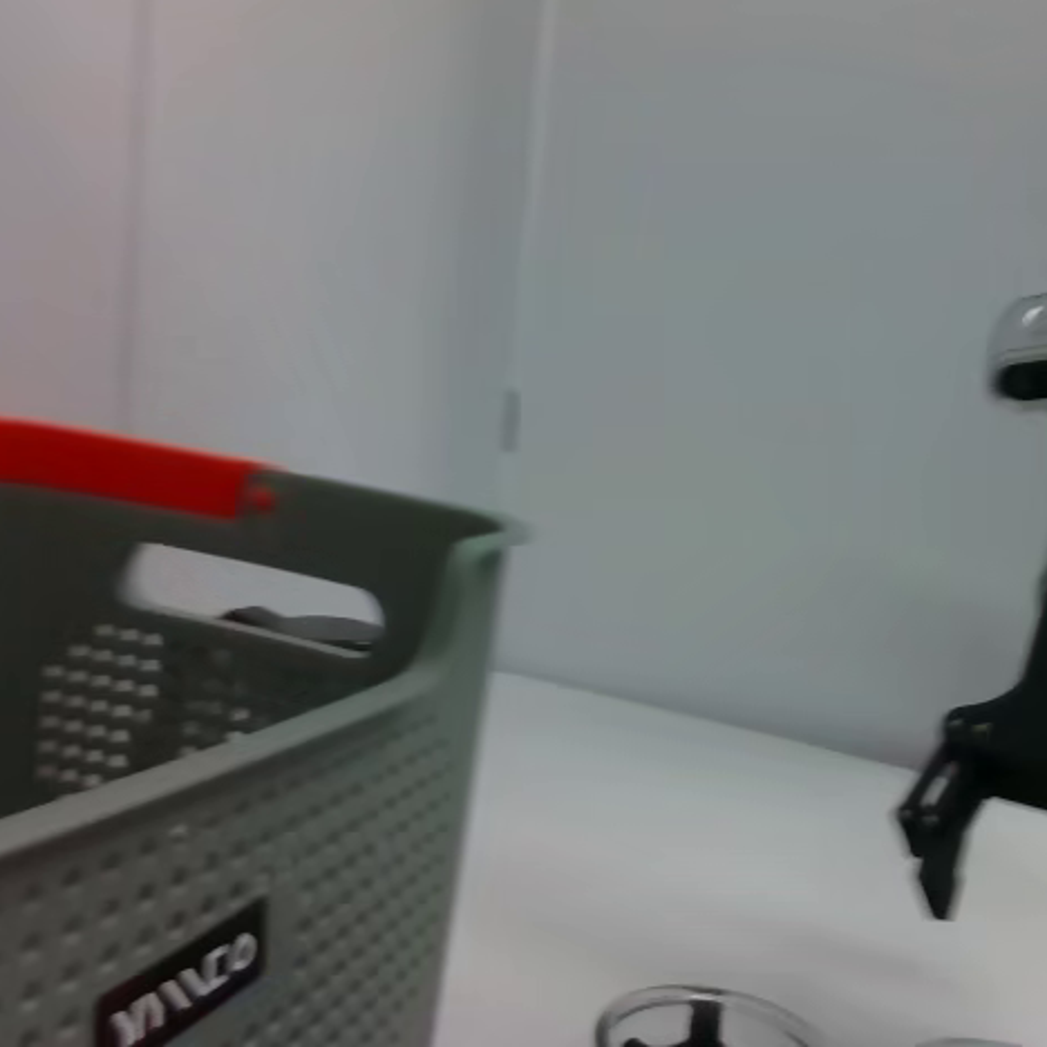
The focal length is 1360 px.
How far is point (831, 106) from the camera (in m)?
0.90
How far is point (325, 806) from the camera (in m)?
0.35
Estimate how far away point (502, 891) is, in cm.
63.1
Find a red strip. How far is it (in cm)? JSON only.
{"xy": [95, 453], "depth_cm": 52.8}
